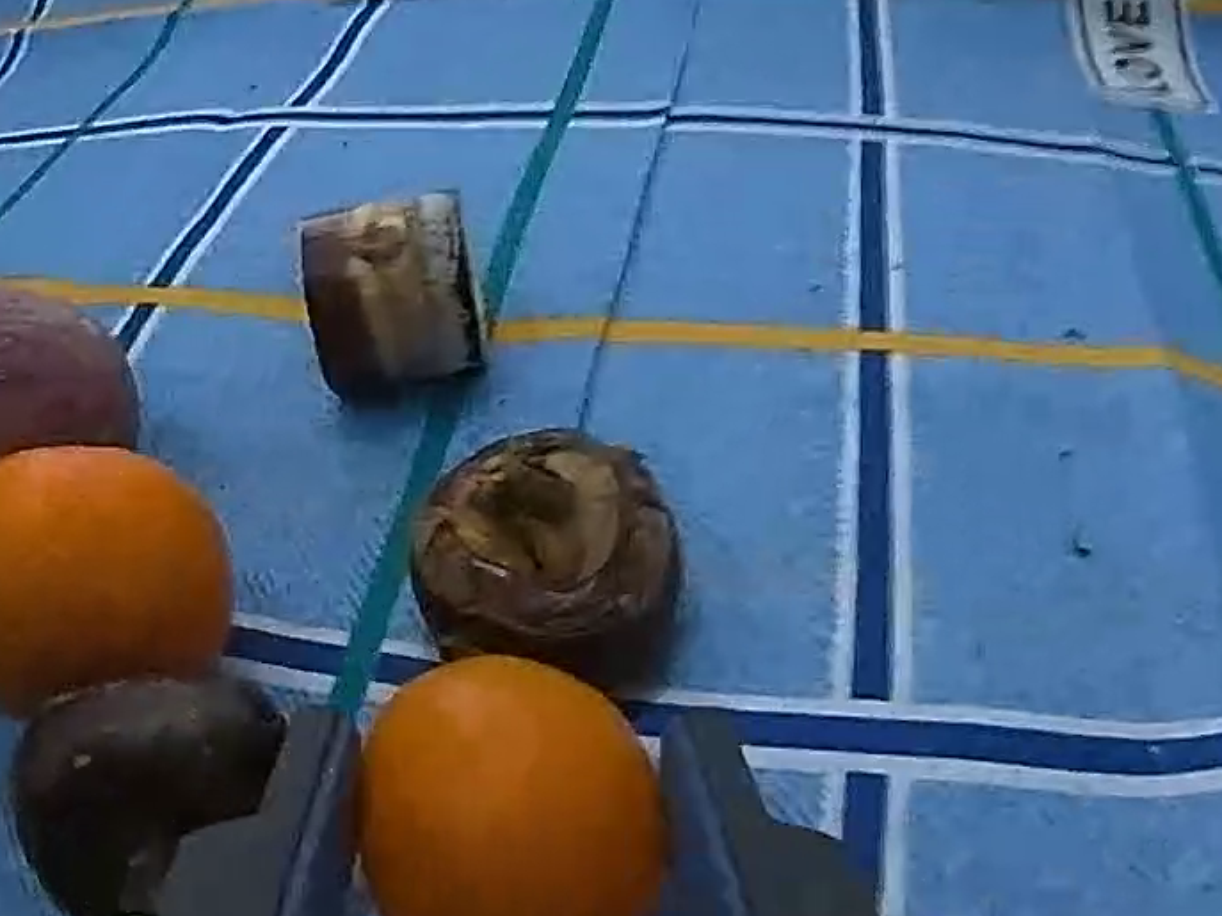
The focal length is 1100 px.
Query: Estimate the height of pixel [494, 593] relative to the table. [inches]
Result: 0.7 inches
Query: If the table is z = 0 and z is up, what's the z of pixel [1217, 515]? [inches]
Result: 0.0 inches
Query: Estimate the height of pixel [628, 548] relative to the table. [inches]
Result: 0.6 inches
